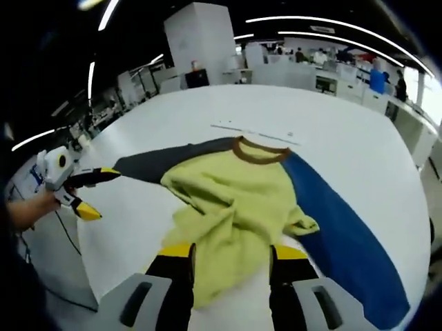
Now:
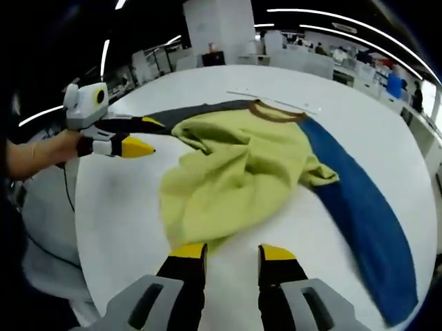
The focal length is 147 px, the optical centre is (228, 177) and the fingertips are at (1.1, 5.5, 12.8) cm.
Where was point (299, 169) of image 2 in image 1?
[280, 227]
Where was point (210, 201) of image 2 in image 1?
[204, 263]
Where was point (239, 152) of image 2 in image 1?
[225, 215]
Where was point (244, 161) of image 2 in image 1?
[230, 222]
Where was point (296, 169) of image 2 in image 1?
[277, 228]
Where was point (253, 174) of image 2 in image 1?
[240, 230]
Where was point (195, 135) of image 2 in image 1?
[183, 189]
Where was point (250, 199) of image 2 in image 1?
[238, 256]
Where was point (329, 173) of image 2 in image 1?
[310, 223]
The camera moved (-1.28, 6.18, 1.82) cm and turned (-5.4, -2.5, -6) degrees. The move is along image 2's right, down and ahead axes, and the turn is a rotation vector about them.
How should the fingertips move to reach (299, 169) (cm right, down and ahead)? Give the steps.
Match in image 1: (280, 227)
Lens distortion: too large to triangulate
Depth ≈ 14.4 cm
Right of the camera ≈ 7.5 cm
Down from the camera ≈ -0.8 cm
From the fingertips = (right, down, depth) - fingertips = (7.5, -0.8, 14.4) - (1.1, 5.5, 12.8) = (6.4, -6.3, 1.6) cm
Would closing now pinch that exact spot? no
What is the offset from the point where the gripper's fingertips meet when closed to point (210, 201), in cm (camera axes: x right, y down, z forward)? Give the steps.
Match in image 1: (204, 263)
Lens distortion: too large to triangulate
Depth ≈ 14.9 cm
Right of the camera = (x - centre x) * depth / focal length = (210 - 228) * 14.9 / 147 = -1.8 cm
Down from the camera = (y - centre y) * depth / focal length = (201 - 177) * 14.9 / 147 = 2.4 cm
From the fingertips = (right, down, depth) - fingertips = (-1.8, 2.4, 14.9) - (1.1, 5.5, 12.8) = (-2.9, -3.1, 2.1) cm
Would closing now pinch that exact spot? no
